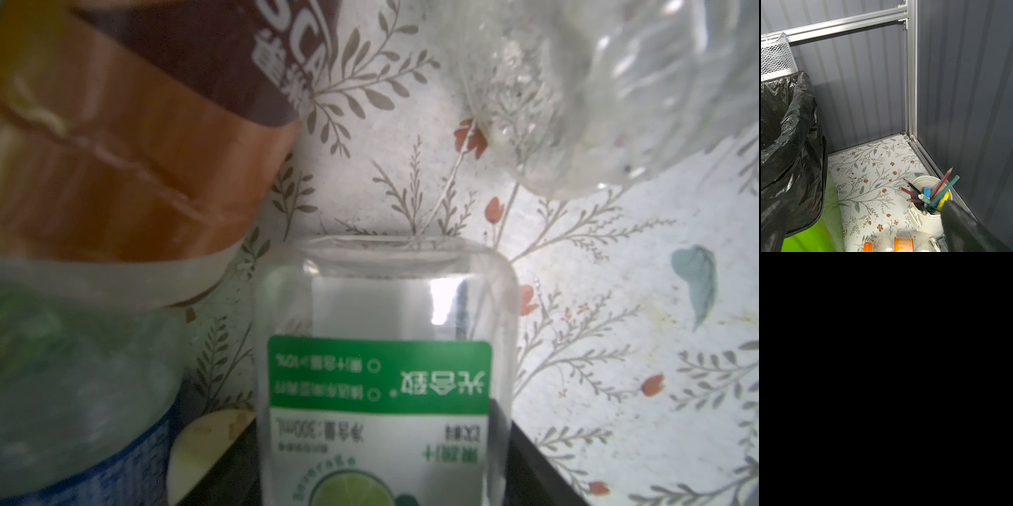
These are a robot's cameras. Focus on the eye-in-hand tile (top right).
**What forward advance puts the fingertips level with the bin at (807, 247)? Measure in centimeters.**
8.8 cm.

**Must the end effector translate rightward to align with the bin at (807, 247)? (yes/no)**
No.

